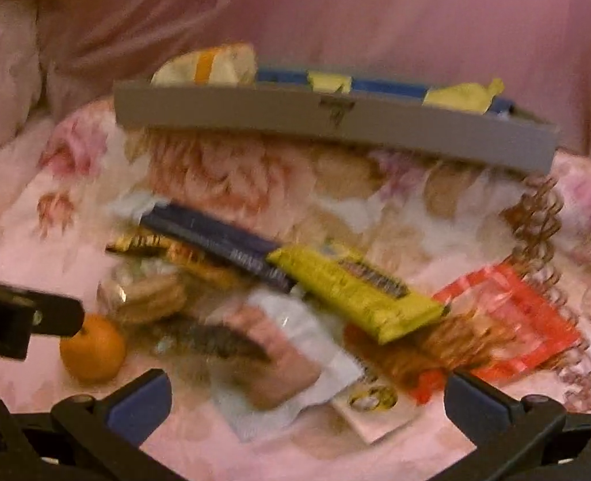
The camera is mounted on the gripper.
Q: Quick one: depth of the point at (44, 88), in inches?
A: 18.2 in
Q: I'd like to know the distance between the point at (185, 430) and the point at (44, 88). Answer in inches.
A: 19.4 in
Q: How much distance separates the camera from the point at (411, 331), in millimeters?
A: 216 mm
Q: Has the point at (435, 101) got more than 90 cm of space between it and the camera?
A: no
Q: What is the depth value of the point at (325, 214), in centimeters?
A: 31.7 cm
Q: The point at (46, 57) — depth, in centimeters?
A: 44.4 cm
